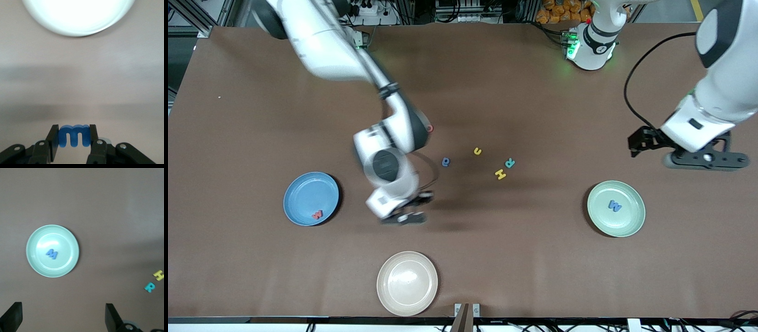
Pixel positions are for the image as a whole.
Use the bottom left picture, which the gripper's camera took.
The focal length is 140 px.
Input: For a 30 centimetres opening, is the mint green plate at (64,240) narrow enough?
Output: Yep
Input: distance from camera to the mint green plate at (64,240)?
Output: 54.3 centimetres
